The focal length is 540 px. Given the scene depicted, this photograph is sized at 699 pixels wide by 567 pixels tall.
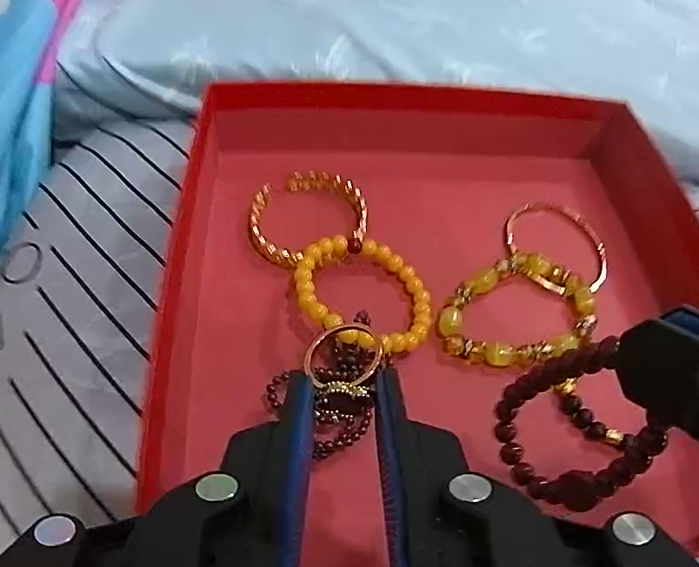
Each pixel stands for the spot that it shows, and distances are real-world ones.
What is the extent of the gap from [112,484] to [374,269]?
0.149 metres

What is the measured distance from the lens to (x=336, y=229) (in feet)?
0.857

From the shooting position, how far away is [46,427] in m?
0.191

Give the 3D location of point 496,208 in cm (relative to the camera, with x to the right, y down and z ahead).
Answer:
(7.9, -4.0, 27.8)

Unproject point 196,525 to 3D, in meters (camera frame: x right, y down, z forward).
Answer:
(-0.022, 0.036, 0.072)

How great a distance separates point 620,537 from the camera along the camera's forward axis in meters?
0.066

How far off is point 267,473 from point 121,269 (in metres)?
0.185

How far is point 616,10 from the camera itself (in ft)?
1.263

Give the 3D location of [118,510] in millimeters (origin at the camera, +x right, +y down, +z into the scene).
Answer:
(-86, 87, 176)

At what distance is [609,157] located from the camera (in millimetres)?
291

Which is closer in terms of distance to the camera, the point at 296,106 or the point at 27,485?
the point at 27,485

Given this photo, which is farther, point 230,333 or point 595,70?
point 595,70

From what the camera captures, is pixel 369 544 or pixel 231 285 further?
pixel 231 285

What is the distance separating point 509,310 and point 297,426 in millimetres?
164

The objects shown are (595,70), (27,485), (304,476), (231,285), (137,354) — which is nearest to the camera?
(304,476)

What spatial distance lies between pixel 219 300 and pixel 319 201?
0.249 ft

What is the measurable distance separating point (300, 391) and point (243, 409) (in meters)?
0.101

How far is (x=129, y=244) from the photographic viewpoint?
251 millimetres

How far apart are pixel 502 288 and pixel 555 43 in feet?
0.667

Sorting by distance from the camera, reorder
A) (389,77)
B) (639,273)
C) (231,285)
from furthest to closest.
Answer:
(389,77) > (639,273) > (231,285)

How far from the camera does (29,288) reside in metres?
0.229

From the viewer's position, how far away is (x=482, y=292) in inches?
9.62

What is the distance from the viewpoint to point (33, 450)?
0.605 ft
